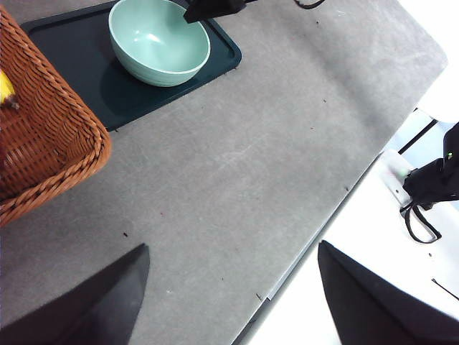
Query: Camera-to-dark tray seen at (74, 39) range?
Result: 15.9 inches.
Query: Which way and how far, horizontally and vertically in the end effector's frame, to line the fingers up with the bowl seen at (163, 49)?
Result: 3.9 inches to the left / 2.8 inches up.
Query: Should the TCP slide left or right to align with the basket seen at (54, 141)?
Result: Left.
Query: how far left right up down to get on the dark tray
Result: 7.8 inches to the left / 3.3 inches up.
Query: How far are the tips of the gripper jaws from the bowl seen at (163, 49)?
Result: 15.6 inches.
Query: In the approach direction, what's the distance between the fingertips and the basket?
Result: 8.4 inches.
